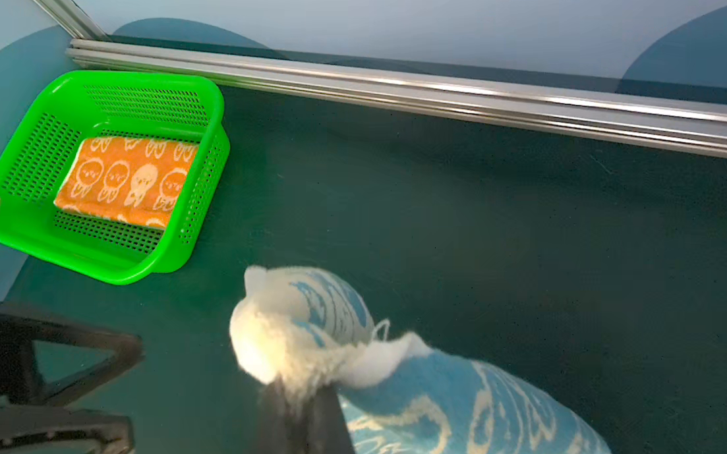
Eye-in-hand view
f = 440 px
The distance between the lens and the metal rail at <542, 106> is 45 cm.
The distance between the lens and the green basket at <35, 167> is 62 cm.
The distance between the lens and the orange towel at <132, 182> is 61 cm.
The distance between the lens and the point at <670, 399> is 43 cm.
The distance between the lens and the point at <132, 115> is 64 cm.
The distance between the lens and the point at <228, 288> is 55 cm.
